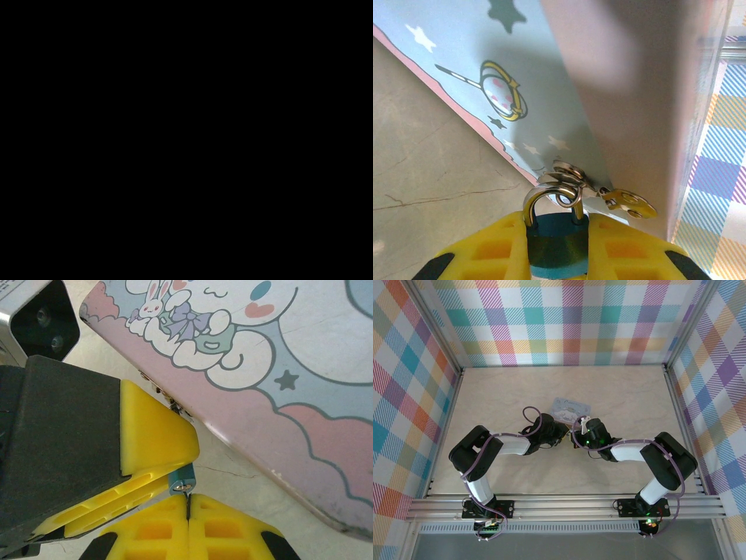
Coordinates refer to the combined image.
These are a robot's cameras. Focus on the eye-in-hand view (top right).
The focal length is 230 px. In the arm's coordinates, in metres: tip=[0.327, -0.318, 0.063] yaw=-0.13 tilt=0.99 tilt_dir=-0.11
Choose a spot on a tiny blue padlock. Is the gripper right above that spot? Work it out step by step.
Tiny blue padlock: at (556, 248)
Where the gripper would land: (487, 192)
Error right in the picture ≈ -0.012 m (measured parallel to the ground, though from here the point appears right of the landing spot)
Error up in the picture ≈ 0.006 m (measured parallel to the ground, though from here the point appears below the landing spot)
Picture right, in the arm's axes = (cos(yaw), sin(yaw)) = (cos(-0.13), sin(-0.13)) = (0.992, -0.130)
Picture up, in the arm's axes = (-sin(yaw), cos(yaw)) = (0.130, 0.992)
Move = error right × picture right + error up × picture up = -0.012 × (0.992, -0.130) + 0.006 × (0.130, 0.992) = (-0.011, 0.008) m
New position = tip + move = (0.327, -0.318) + (-0.011, 0.008) = (0.316, -0.310) m
Length of the move = √((-0.011)² + 0.008²) = 0.014 m
Lined up (within 0.02 m)? 0.014 < 0.02, so yes
